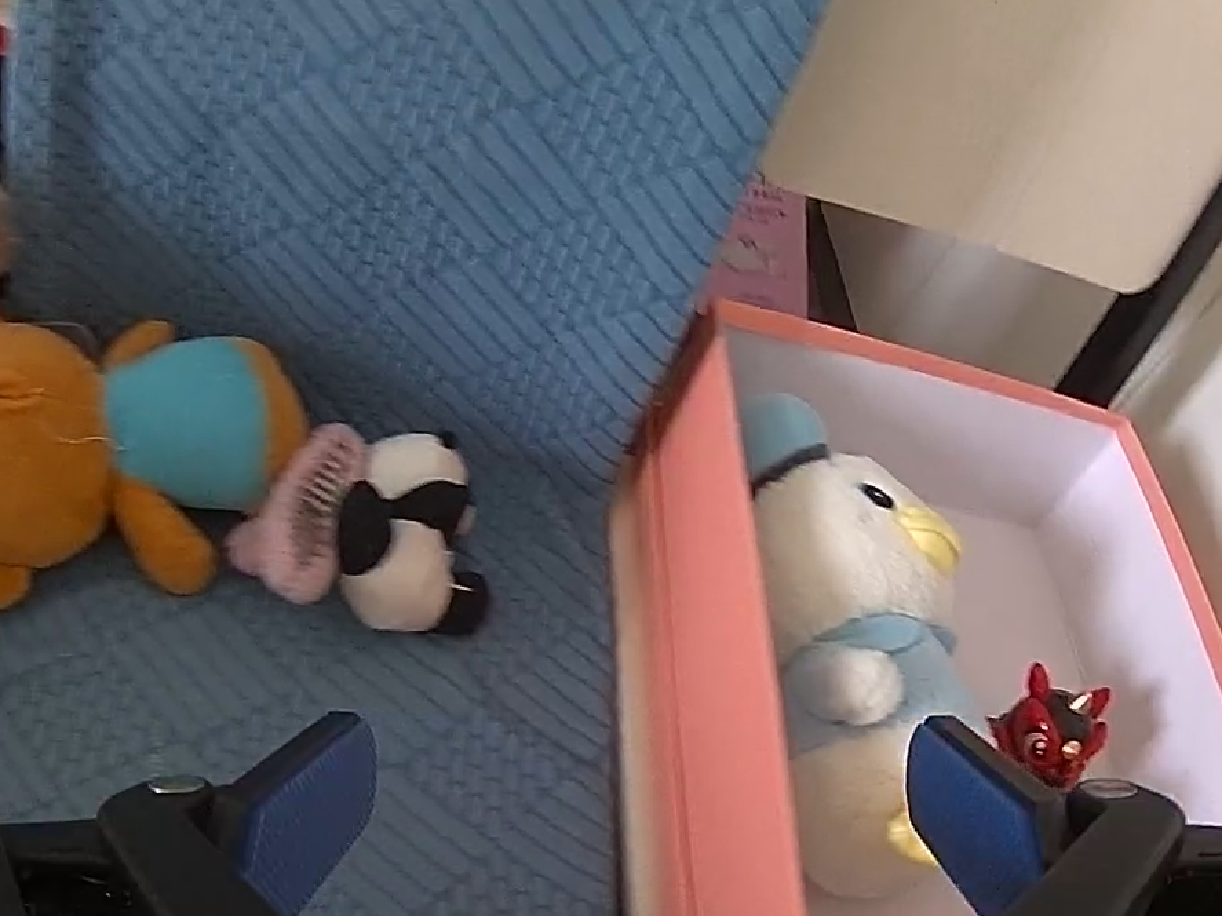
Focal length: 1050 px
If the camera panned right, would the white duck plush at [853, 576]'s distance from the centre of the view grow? no
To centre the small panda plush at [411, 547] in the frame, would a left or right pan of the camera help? left
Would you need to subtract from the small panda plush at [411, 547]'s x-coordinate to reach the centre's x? no
